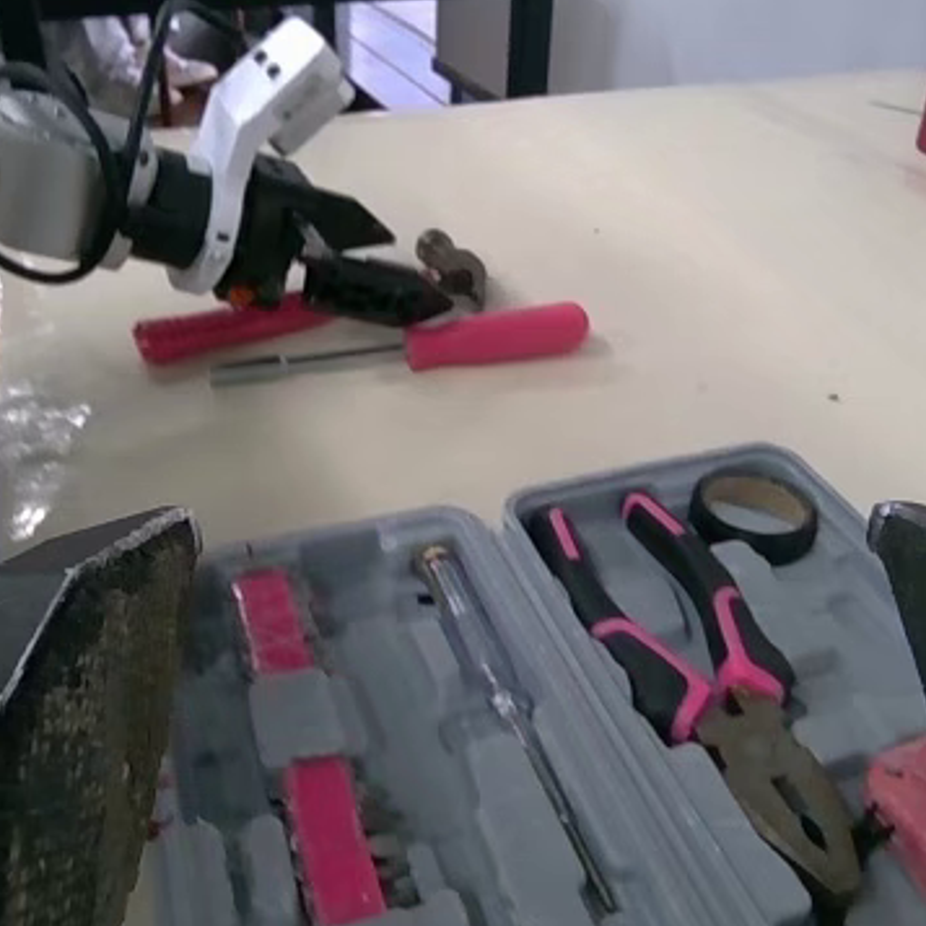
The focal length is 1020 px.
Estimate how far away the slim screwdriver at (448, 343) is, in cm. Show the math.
Actual size ≈ 17.1 cm
Opposite edges: (210, 378), (588, 324)
Apparent size = sqrt((588 - 210)^2 + (378 - 324)^2) = 382 px
Depth = focal length * actual size / apparent size = 1020 * 17.1 / 382 = 45.7 cm
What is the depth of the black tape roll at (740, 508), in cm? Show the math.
Actual size ≈ 4.2 cm
Opposite edges: (696, 493), (816, 534)
Apparent size = sqrt((816 - 696)^2 + (534 - 493)^2) = 127 px
Depth = focal length * actual size / apparent size = 1020 * 4.2 / 127 = 33.7 cm
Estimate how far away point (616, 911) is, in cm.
23.5
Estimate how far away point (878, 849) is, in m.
0.256
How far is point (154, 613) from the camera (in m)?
0.090
